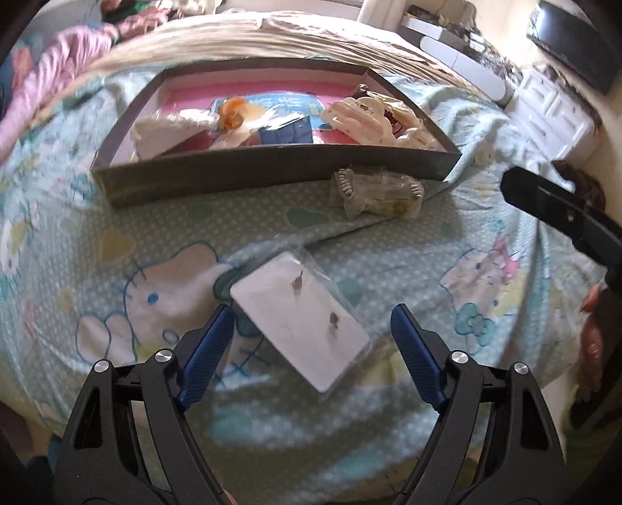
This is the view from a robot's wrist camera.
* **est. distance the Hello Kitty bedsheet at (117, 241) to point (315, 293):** 5.2 in.
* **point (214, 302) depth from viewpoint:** 4.5 in.
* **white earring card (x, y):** (299, 319)
